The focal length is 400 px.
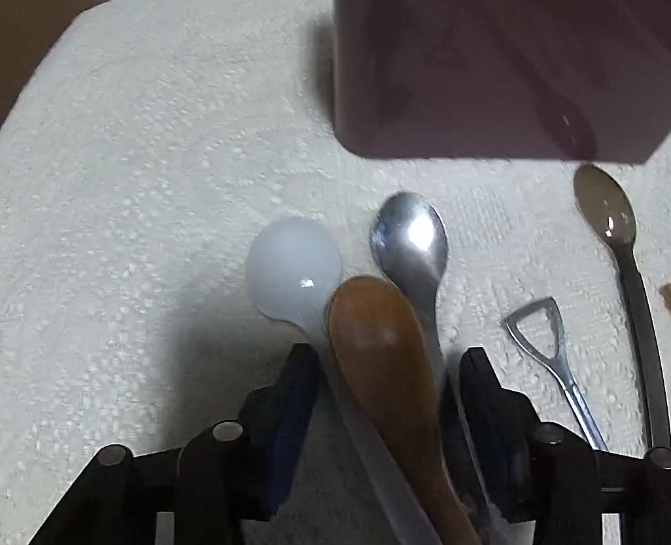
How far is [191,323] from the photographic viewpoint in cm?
13.5

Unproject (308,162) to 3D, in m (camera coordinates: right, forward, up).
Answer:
(-0.012, 0.165, 0.046)

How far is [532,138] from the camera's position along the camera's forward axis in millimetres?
153

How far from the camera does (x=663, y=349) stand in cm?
12.5

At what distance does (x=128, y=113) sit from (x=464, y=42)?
0.169 metres

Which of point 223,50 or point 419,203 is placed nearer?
point 419,203

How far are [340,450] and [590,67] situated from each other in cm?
16.3

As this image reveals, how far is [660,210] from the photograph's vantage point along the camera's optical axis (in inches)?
6.13

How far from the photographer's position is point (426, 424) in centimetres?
11.0

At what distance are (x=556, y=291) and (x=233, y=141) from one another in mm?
151

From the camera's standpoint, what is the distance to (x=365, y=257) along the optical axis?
0.145 m

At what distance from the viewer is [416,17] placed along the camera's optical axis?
0.338 feet

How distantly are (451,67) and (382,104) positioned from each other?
29 millimetres

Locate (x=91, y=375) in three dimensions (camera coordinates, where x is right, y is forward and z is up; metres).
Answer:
(-0.091, 0.125, -0.038)

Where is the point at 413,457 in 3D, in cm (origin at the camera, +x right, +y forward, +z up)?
(2.1, 10.6, -5.4)

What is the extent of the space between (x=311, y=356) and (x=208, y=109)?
5.32 inches

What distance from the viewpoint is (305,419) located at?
0.101 meters

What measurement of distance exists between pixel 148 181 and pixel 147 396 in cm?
9.2

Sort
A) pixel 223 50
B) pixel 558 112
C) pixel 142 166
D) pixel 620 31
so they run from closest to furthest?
pixel 620 31 < pixel 558 112 < pixel 142 166 < pixel 223 50

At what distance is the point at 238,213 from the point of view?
6.05 inches

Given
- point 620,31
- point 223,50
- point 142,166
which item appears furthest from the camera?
point 223,50

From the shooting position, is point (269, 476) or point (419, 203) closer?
point (269, 476)

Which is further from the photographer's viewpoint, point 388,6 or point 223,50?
point 223,50
